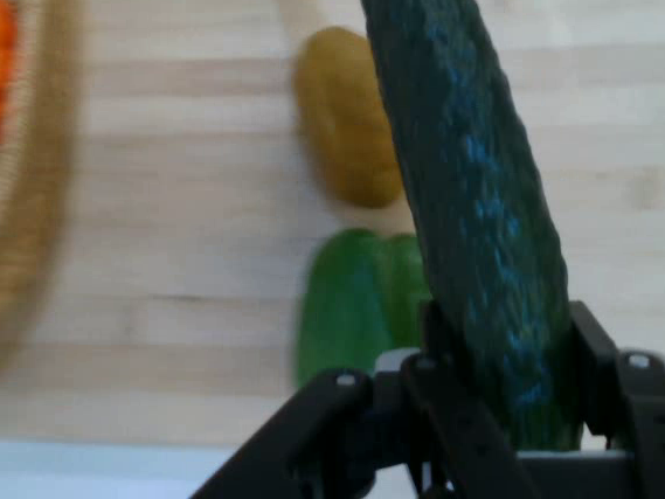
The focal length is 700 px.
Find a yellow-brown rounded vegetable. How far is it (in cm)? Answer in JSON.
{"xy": [345, 122], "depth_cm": 32.2}
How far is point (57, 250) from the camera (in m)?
0.384
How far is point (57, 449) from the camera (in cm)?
35.0
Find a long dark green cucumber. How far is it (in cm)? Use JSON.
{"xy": [496, 271], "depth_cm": 14.9}
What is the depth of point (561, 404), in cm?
14.7
